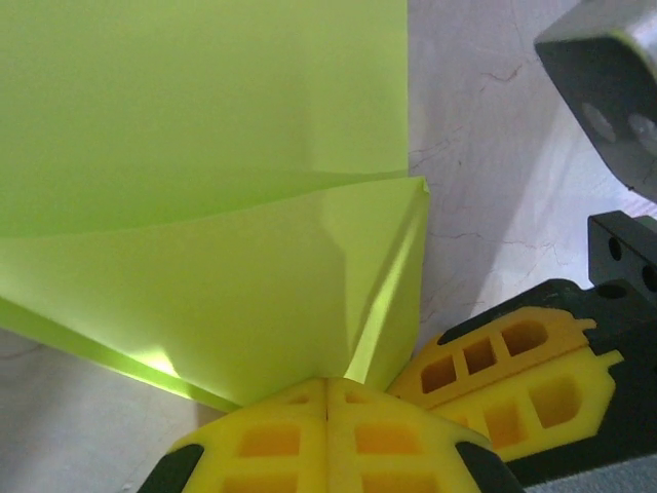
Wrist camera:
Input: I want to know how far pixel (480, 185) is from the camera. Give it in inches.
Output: 5.2 inches.
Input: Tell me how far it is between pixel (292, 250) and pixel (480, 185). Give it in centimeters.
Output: 8.1 centimeters.
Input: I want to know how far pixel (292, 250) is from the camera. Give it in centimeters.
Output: 8.1 centimeters.
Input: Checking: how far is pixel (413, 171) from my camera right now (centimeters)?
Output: 10.7 centimeters.
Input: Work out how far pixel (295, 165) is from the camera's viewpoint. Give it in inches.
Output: 3.2 inches.
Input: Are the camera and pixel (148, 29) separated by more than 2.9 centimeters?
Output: Yep.
